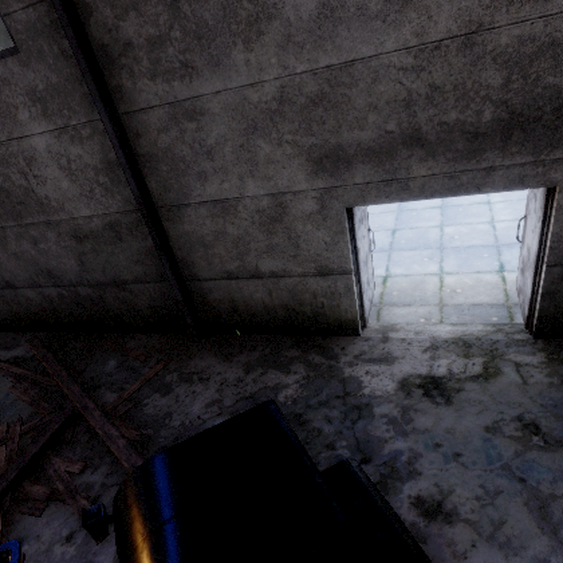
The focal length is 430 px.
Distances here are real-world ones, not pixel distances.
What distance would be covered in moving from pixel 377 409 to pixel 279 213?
9.86 feet

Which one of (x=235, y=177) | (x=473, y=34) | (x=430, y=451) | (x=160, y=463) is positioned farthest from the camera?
(x=235, y=177)

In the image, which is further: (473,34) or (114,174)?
(114,174)

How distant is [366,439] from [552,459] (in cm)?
198

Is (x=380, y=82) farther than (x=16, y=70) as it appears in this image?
No

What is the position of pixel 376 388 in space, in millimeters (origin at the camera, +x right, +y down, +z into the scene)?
(1321, 1528, 5941)

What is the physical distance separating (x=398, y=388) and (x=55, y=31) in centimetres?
641

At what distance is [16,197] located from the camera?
7.39m

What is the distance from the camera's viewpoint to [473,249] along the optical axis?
28.6ft

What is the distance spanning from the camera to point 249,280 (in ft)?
22.9

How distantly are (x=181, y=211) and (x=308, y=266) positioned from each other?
2103 millimetres

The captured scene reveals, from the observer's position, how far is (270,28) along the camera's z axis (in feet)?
16.6

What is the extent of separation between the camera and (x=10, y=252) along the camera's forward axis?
821cm

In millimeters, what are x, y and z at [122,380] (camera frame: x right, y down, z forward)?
(-2803, 1766, 7281)

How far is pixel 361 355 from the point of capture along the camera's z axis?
21.6 ft

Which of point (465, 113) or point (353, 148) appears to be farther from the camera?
point (353, 148)

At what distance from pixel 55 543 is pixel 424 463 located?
4536 millimetres

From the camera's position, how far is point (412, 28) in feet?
15.5

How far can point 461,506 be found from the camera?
429 cm

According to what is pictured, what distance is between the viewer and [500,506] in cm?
421

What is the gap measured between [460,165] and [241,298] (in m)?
3.74

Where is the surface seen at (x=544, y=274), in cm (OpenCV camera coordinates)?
(333, -5, 564)

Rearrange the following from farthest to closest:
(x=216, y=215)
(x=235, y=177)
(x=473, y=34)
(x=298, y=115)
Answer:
(x=216, y=215)
(x=235, y=177)
(x=298, y=115)
(x=473, y=34)
